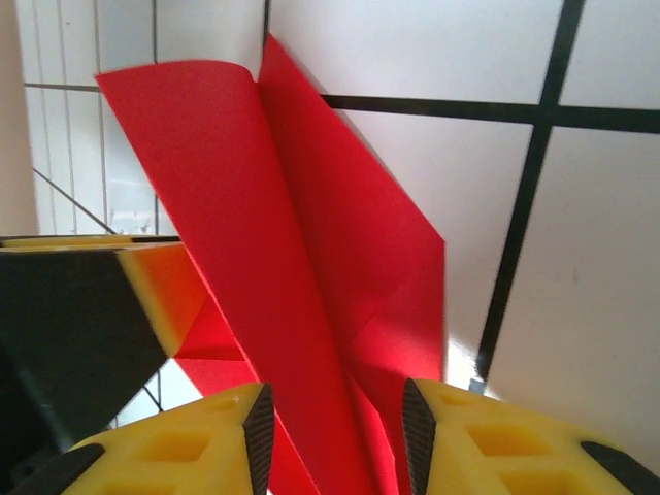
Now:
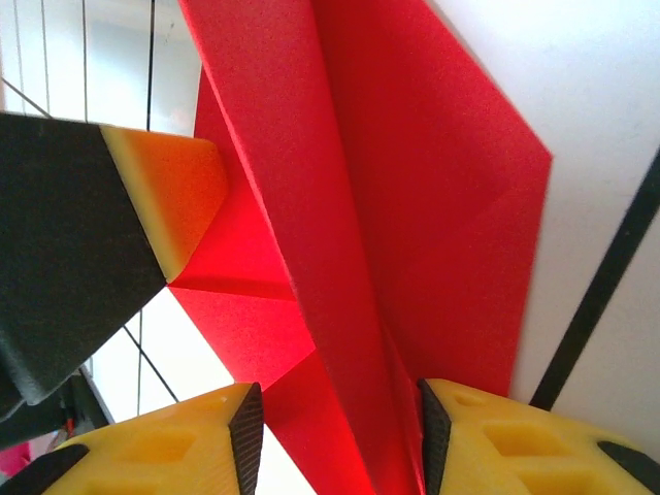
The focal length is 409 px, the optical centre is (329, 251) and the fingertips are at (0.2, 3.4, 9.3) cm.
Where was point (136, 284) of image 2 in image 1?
[144, 361]
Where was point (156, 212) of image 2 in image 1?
[158, 306]
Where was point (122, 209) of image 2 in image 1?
[132, 308]
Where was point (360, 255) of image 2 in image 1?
[321, 322]
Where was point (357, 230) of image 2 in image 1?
[318, 301]
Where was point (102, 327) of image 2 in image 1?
[121, 396]
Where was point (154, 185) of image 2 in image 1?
[156, 287]
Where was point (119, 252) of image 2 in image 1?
[131, 339]
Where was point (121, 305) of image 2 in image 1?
[134, 379]
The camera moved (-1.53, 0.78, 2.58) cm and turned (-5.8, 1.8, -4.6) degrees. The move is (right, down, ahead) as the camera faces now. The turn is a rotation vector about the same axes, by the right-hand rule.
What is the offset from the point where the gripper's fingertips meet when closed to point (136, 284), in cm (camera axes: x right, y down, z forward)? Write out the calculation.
In image 1: (144, 361)
Lens distortion: small, but the point shifts too little to triangulate reliably
Depth ≈ 8.7 cm
Right of the camera = (x − centre x) × depth ÷ focal length = (136 − 329) × 8.7 ÷ 409 = -4.1 cm
Down from the camera = (y − centre y) × depth ÷ focal length = (284 − 251) × 8.7 ÷ 409 = 0.7 cm
Offset = (right, down, depth) − fingertips = (-4.1, 0.7, 8.7) − (0.2, 3.4, 9.3) = (-4.3, -2.7, -0.6) cm
Would closing now pinch that exact spot? no
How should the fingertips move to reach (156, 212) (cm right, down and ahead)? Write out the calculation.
In image 1: (158, 306)
Lens distortion: small
Corrected for the turn = (158, 306) rotated by (5.8, -1.8, 4.6) degrees = (142, 250)
Disparity in y = 250 − 212 = 38 px
Pixels from centre = 250 − 251 = -1 px
Depth = (focal length × move down − pixels from centre × move ahead) ÷ disparity = (409 × 0.78 − (-1) × 2.58) ÷ 38 = (319.02 − (-2.58)) ÷ 38 = 321.6 ÷ 38 = 8.5 cm
Right of the camera = (x − centre x) × depth ÷ focal length = (156 − 329) × 8.5 ÷ 409 = -3.6 cm
Down from the camera = (y − centre y) × depth ÷ focal length = (212 − 251) × 8.5 ÷ 409 = -0.8 cm
Offset = (right, down, depth) − fingertips = (-3.6, -0.8, 8.5) − (0.2, 3.4, 9.3) = (-3.8, -4.2, -0.8) cm
Would closing now pinch that exact spot? no
